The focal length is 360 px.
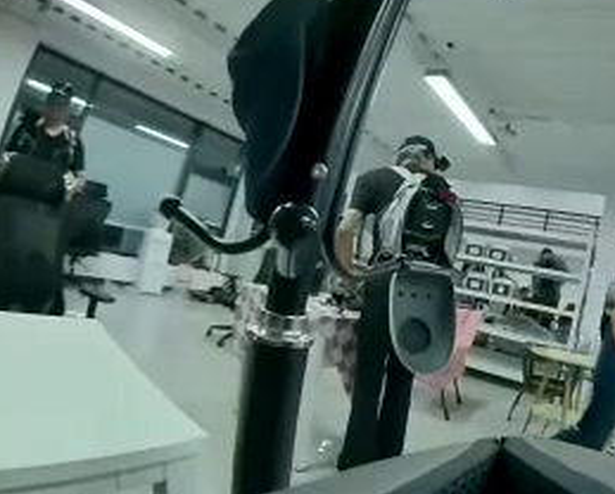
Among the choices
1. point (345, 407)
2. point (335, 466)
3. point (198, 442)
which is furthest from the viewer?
point (345, 407)

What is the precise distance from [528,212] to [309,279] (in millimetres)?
4360

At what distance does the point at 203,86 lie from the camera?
17.556 feet

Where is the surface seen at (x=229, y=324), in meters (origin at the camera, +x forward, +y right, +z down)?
(4.514, -0.936, 0.879)

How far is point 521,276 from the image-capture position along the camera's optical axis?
3624 millimetres

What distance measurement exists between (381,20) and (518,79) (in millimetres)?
3054

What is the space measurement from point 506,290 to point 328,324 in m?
2.938

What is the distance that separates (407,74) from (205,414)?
3.191 m

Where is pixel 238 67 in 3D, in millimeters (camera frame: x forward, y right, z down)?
(296, -62, -139)

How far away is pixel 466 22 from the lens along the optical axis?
7.283 ft

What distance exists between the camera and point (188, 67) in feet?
15.811

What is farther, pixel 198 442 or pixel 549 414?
pixel 549 414

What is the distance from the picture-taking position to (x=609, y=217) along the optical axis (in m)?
3.201

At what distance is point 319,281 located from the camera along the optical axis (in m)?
2.318

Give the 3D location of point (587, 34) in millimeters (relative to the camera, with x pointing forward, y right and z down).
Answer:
(1689, 1663, -1511)

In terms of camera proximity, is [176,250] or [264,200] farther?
[176,250]

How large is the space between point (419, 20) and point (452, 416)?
3107mm

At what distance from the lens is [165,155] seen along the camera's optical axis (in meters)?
5.567

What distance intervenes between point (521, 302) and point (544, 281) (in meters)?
0.392

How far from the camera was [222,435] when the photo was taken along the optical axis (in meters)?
1.968

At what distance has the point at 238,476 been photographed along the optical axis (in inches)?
11.80

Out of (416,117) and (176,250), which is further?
(176,250)

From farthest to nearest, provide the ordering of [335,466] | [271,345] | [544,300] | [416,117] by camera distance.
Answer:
[416,117]
[544,300]
[335,466]
[271,345]
